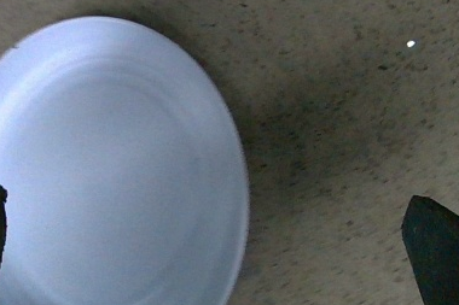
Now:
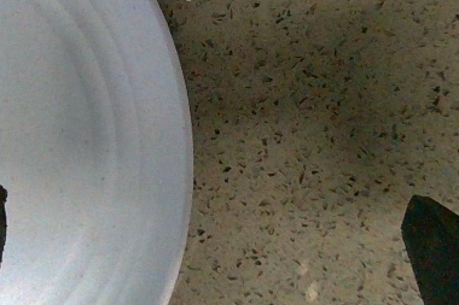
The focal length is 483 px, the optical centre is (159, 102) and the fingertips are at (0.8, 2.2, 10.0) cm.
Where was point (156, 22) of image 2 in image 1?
[194, 65]
